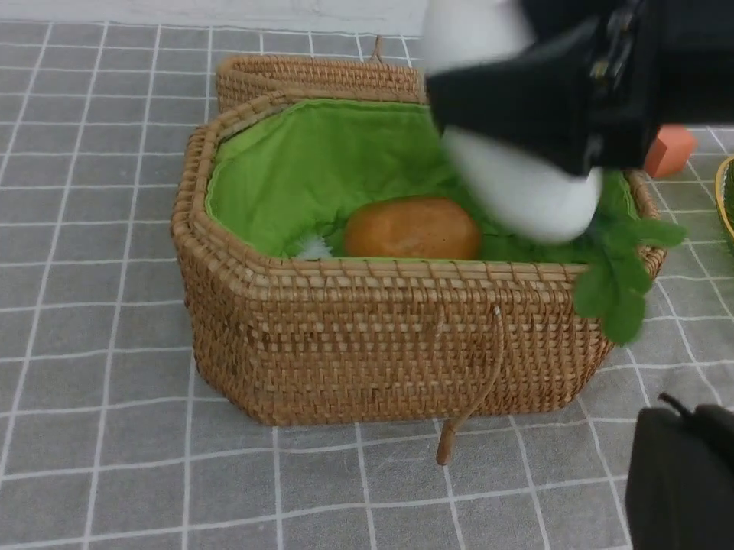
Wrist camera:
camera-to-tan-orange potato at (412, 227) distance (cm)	44.2
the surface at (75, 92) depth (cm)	63.1
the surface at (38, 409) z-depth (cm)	41.5
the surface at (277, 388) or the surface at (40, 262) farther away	surface at (40, 262)
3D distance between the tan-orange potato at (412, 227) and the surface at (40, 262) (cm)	25.7
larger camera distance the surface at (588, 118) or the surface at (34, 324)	surface at (34, 324)
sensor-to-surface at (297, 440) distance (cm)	41.2
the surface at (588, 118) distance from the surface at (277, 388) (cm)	21.7
